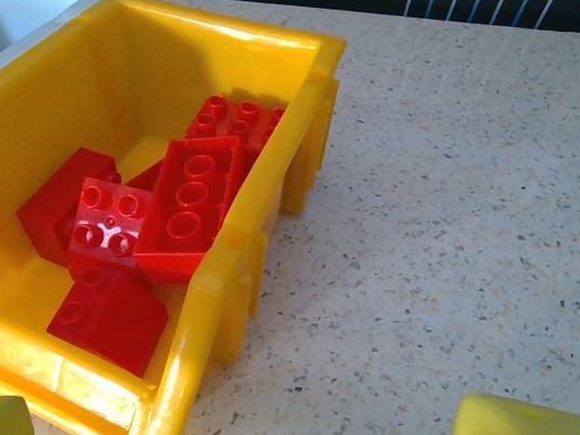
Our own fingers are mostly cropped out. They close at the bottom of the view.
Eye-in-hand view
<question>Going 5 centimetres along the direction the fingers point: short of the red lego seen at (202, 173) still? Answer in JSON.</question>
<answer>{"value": true}</answer>
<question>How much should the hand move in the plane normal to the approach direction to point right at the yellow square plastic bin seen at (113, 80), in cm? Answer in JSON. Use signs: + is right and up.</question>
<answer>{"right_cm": -6.4, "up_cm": 5.8}</answer>
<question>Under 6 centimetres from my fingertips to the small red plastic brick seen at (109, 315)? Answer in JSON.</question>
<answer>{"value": false}</answer>
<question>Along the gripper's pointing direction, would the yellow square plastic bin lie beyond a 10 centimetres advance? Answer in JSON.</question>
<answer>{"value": true}</answer>
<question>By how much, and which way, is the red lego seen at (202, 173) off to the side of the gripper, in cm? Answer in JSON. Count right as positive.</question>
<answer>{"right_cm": -1.5}</answer>
